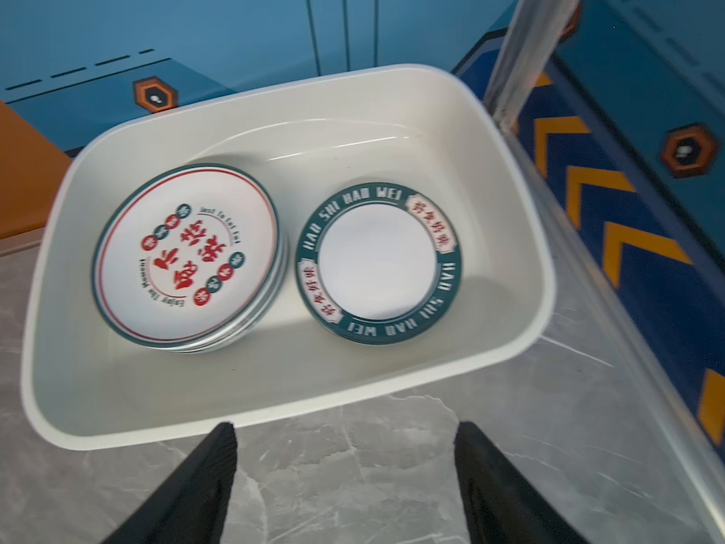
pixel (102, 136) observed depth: 32.9 cm
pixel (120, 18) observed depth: 26.0 cm
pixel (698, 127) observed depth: 27.8 cm
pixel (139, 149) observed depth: 35.5 cm
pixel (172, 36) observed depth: 28.4 cm
